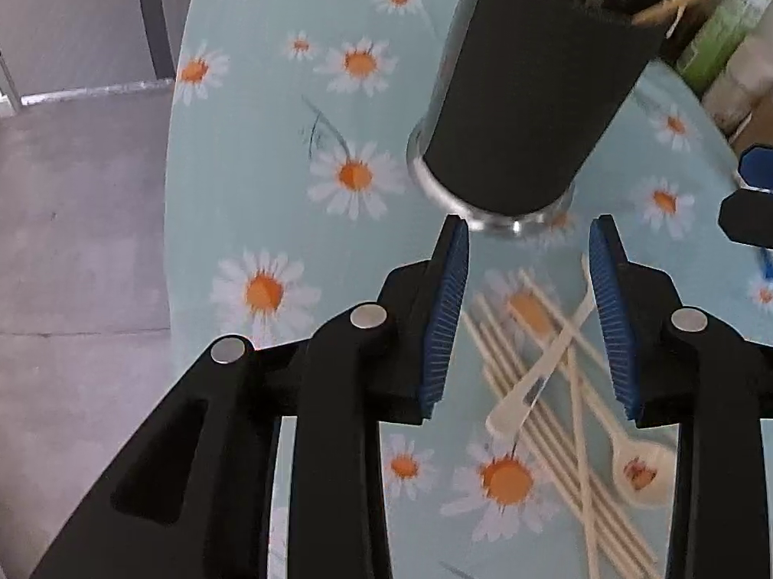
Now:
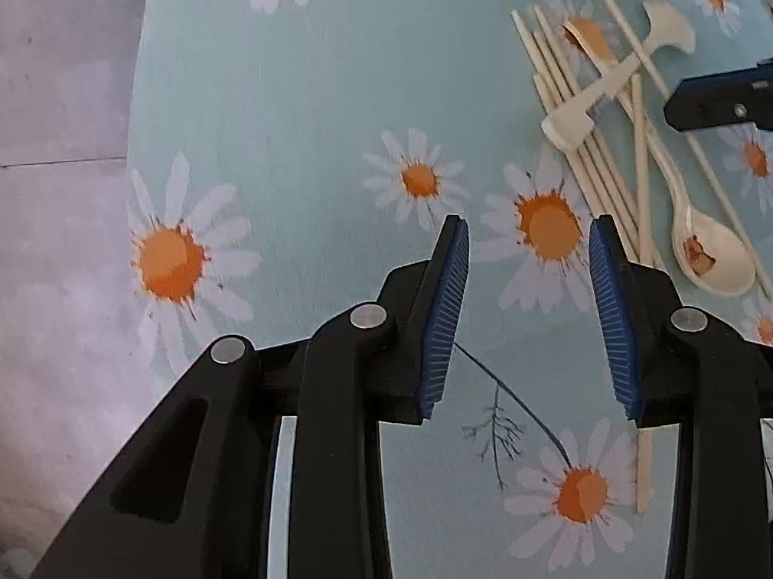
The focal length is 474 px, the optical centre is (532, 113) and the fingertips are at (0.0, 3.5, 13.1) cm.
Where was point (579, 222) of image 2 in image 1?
[530, 473]
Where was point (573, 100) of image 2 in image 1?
[519, 384]
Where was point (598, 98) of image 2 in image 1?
[536, 381]
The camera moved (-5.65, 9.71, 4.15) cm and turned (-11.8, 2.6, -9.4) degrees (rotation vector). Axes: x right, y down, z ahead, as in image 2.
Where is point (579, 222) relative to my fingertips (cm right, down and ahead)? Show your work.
In image 1: (530, 473)
Lens distortion: too large to triangulate
Estimated depth ~ 18.5 cm
Right of the camera = (x - centre x) * depth / focal length = (579 - 532) * 18.5 / 474 = 1.8 cm
Down from the camera = (y - centre y) * depth / focal length = (222 - 113) * 18.5 / 474 = 4.3 cm
From the fingertips = (right, down, depth) - fingertips = (1.8, 4.3, 18.5) - (0.0, 3.5, 13.1) = (1.8, 0.8, 5.4) cm
Would the fingertips close on that exact spot? no
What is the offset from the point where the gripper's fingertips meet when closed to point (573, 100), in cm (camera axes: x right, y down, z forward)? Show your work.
In image 1: (519, 384)
Lens distortion: too large to triangulate
Estimated depth ~ 19.2 cm
Right of the camera = (x - centre x) * depth / focal length = (573 - 532) * 19.2 / 474 = 1.7 cm
Down from the camera = (y - centre y) * depth / focal length = (100 - 113) * 19.2 / 474 = -0.5 cm
From the fingertips = (right, down, depth) - fingertips = (1.7, -0.5, 19.2) - (0.0, 3.5, 13.1) = (1.7, -4.0, 6.1) cm
Would the fingertips close on that exact spot? no
